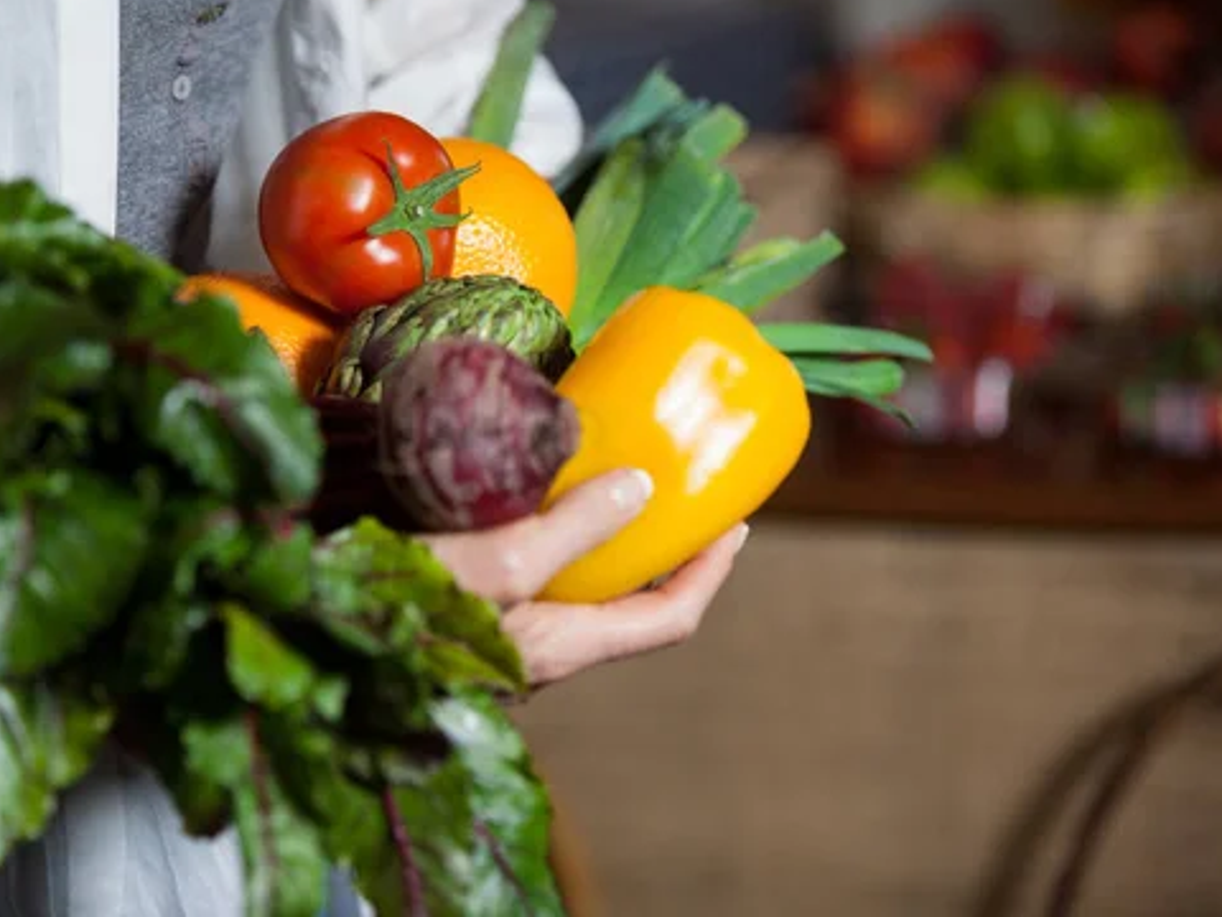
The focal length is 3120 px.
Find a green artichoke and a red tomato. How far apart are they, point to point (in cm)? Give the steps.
Green artichoke: pixel (449, 319), depth ≈ 103.5 cm
Red tomato: pixel (360, 212), depth ≈ 107.7 cm
Difference across the image ≈ 4.9 cm
Depth difference = 107.7 − 103.5 = 4.2 cm
Distance = √(difference across the image² + depth difference²) = √(4.9² + 4.2²) = 6.5 cm
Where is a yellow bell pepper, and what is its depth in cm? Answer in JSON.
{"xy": [678, 431], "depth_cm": 104.4}
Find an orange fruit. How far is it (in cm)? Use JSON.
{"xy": [512, 222], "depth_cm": 113.2}
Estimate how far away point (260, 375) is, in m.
0.869
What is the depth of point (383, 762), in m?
0.909
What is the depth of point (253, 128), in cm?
125.8
